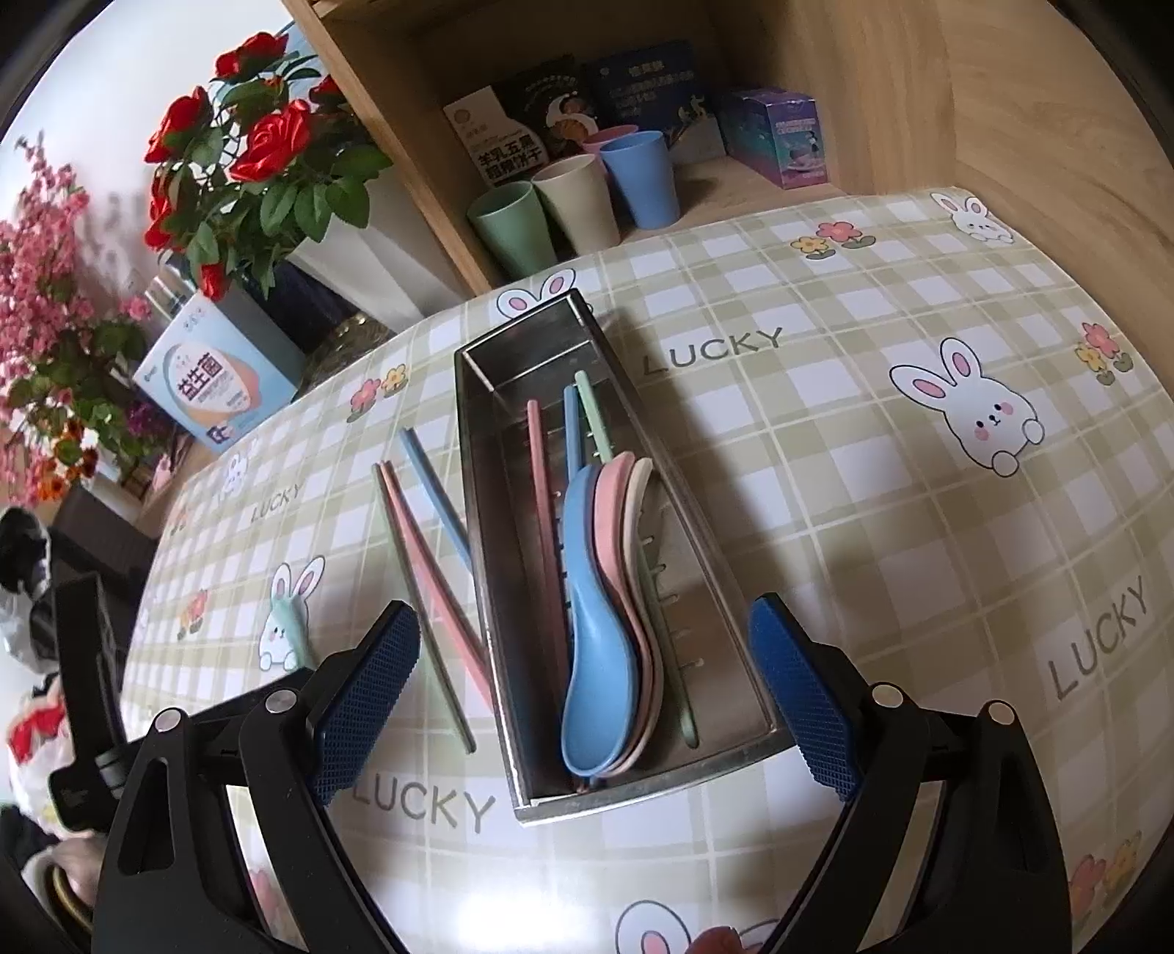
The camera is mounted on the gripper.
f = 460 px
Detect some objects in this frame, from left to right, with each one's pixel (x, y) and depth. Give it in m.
1. pink chopstick: [425, 569]; 0.247 m
2. blue chopstick: [451, 523]; 0.260 m
3. green chopstick: [461, 726]; 0.191 m
4. green cup: [511, 219]; 0.369 m
5. metal tray: [536, 354]; 0.314 m
6. pink chopstick: [552, 599]; 0.209 m
7. blue chopstick: [572, 434]; 0.259 m
8. beige cup: [574, 190]; 0.374 m
9. blue spoon: [599, 709]; 0.144 m
10. green chopstick: [599, 432]; 0.251 m
11. pink spoon: [614, 477]; 0.207 m
12. blue cup: [639, 164]; 0.365 m
13. purple box: [773, 131]; 0.345 m

